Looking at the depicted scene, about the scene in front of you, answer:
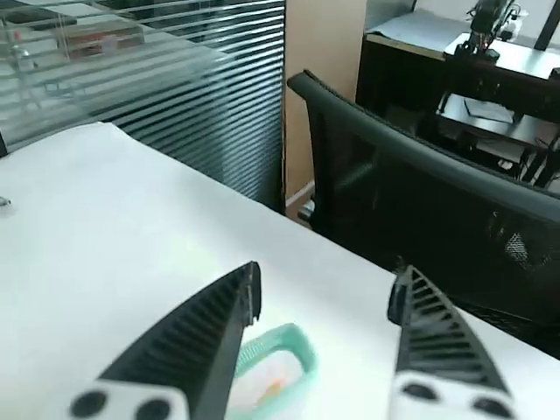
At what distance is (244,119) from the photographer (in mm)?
1107

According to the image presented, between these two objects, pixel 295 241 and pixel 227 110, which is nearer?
pixel 295 241

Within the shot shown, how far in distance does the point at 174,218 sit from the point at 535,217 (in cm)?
43.6

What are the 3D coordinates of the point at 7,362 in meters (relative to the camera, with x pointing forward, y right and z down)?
(0.372, -0.267, 0.145)

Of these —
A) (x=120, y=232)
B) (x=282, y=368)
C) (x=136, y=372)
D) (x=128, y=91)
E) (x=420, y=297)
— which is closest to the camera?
(x=136, y=372)

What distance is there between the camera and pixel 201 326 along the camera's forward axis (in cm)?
9.6

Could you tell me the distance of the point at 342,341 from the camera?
1.416ft

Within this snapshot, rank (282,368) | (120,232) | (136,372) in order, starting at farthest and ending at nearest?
(120,232)
(282,368)
(136,372)

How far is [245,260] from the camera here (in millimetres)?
508

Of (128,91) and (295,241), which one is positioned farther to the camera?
(128,91)

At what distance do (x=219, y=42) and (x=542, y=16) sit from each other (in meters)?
1.296

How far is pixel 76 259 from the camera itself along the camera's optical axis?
18.84 inches

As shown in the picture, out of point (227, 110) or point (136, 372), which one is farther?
point (227, 110)

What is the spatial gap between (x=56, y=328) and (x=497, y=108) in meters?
1.272

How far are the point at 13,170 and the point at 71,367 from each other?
367mm

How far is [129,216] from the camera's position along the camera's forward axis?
546 mm

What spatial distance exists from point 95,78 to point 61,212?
30.5 cm

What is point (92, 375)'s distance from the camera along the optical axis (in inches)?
14.70

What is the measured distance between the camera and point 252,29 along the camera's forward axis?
0.982 m

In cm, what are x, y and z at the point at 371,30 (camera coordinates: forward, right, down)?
(144.1, 30.2, -65.5)

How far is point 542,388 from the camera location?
416mm

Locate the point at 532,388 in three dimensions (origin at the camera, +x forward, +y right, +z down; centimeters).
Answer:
(41.5, 25.7, 18.8)

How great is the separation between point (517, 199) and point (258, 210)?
0.334 m
